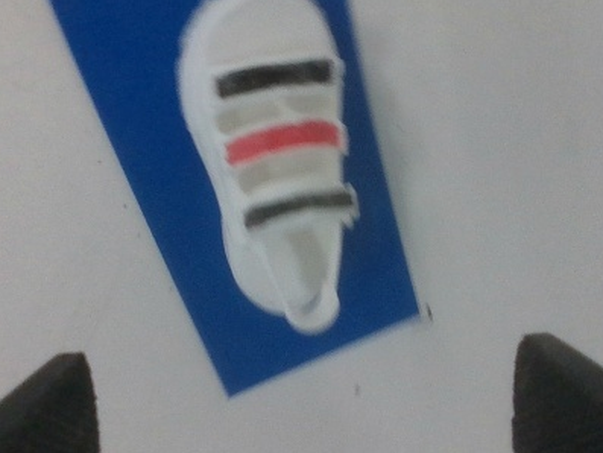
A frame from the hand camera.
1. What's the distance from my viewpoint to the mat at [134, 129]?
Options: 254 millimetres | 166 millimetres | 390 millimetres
254 millimetres
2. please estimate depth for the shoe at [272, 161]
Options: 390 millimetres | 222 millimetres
222 millimetres
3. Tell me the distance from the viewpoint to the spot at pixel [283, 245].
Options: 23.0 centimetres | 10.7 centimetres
23.0 centimetres
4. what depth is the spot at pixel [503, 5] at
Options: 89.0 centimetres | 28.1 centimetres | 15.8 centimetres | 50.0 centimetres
28.1 centimetres
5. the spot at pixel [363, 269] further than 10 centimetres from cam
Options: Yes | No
Yes
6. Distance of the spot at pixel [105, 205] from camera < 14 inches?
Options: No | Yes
Yes
